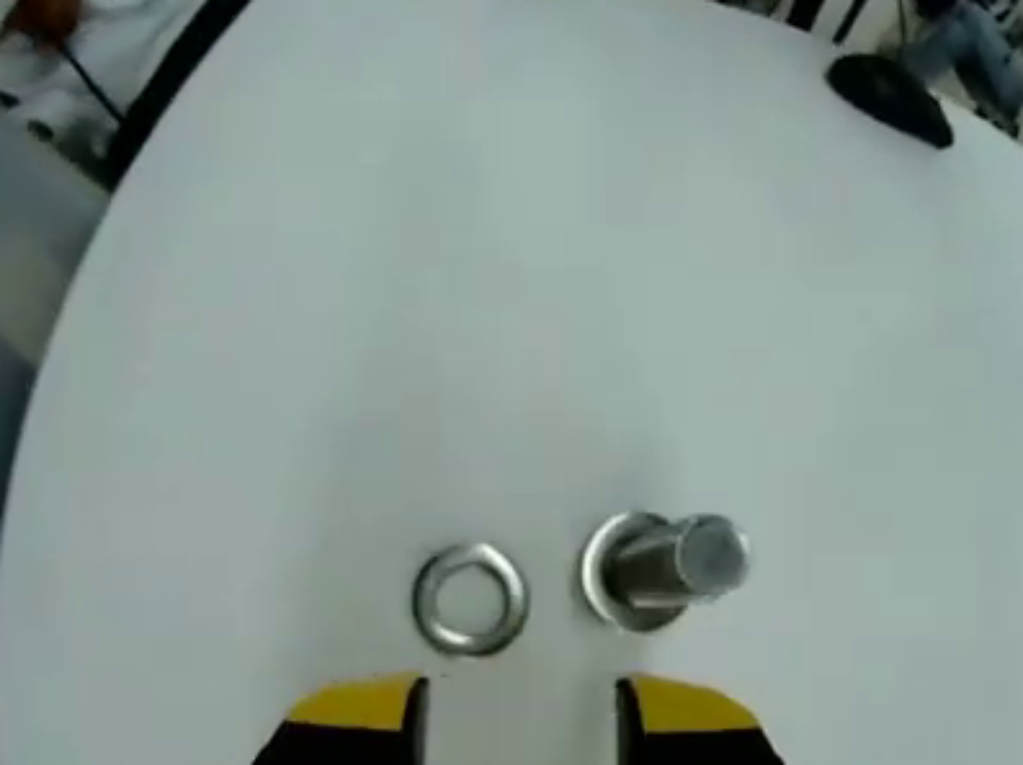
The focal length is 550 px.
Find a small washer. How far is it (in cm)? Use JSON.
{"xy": [485, 557], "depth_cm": 16.6}
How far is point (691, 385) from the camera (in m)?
0.19
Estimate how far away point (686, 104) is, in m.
0.24
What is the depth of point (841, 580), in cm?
16.7
